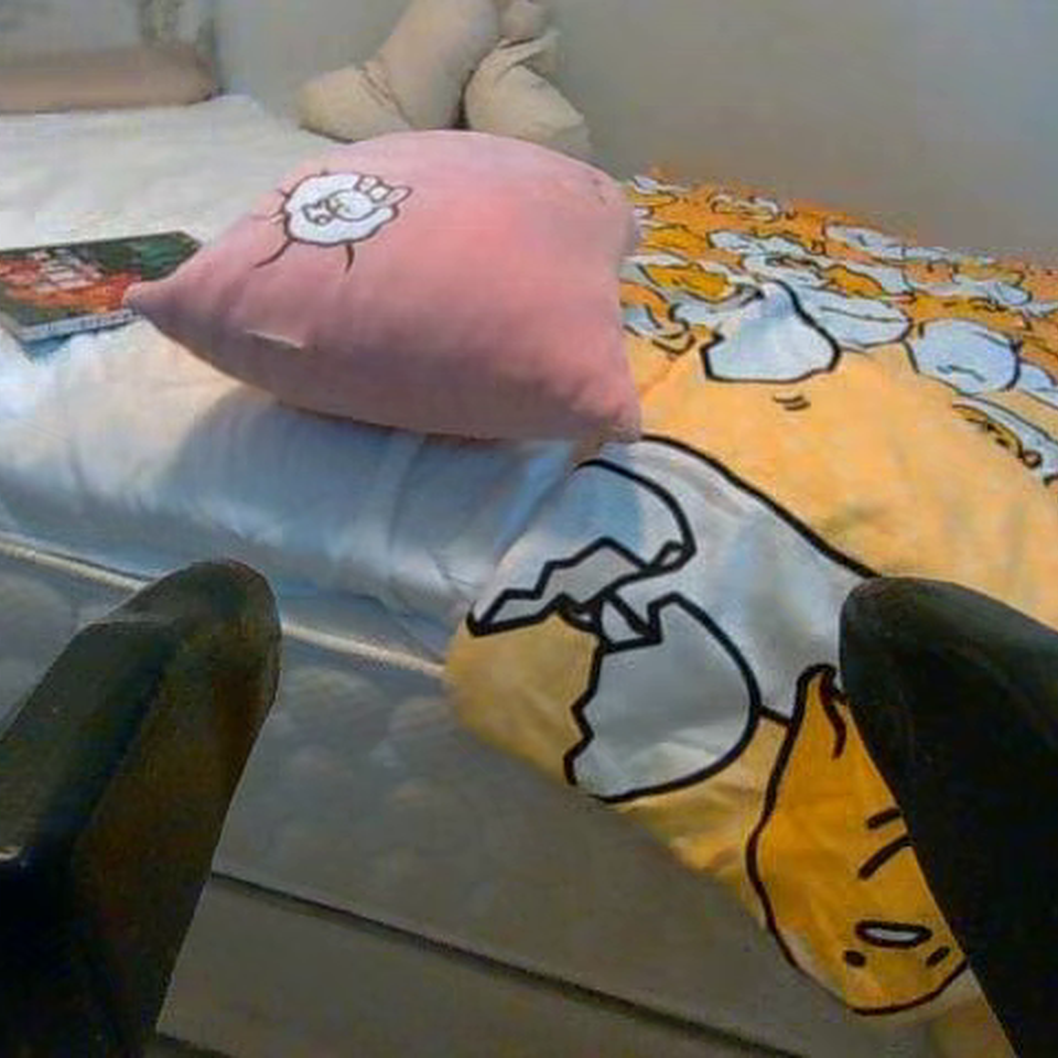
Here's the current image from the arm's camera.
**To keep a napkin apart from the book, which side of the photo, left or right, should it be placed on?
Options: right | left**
right

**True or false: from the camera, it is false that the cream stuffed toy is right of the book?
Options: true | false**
false

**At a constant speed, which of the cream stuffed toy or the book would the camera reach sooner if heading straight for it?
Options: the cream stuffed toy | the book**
the book

